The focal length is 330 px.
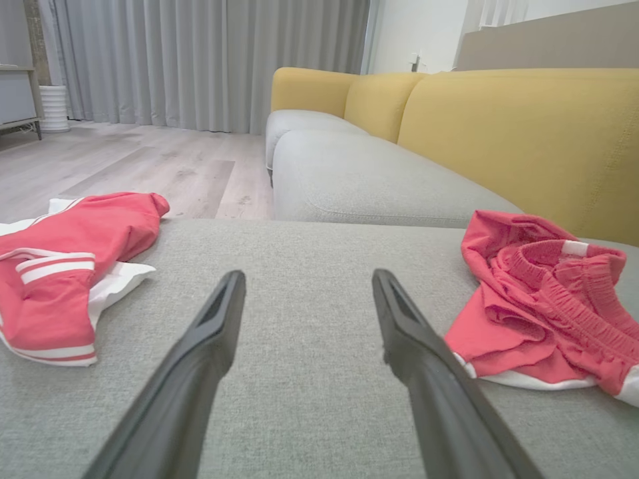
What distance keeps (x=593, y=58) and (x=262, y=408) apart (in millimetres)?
1399

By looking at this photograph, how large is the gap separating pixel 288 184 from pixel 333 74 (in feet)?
7.302

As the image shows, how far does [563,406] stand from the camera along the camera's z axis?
0.709 feet

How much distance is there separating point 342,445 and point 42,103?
11.149 ft

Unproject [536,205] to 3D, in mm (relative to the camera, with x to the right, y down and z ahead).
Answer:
(542, -85, 824)

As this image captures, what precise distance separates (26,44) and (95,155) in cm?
135.6

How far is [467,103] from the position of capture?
1.152 meters

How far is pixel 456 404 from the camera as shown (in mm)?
63

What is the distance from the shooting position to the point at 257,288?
0.957 feet

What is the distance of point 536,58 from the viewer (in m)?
1.262

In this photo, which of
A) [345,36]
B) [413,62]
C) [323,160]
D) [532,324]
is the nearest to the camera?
[532,324]

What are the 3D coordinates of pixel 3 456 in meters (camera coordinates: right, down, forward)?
(-0.162, 0.112, 0.147)

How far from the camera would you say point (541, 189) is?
815 millimetres

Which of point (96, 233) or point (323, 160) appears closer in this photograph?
point (96, 233)

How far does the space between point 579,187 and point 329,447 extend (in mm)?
826

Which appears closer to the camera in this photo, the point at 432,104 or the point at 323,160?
the point at 323,160

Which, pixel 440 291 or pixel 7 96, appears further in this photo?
pixel 7 96

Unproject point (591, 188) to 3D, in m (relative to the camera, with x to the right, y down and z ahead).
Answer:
(0.589, -0.110, 0.711)

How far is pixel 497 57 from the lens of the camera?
4.857ft

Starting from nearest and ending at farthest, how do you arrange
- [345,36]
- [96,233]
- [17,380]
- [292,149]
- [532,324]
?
[17,380], [532,324], [96,233], [292,149], [345,36]

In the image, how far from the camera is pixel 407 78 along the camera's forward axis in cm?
174.3

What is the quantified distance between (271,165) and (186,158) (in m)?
0.813

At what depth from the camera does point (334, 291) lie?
0.300m
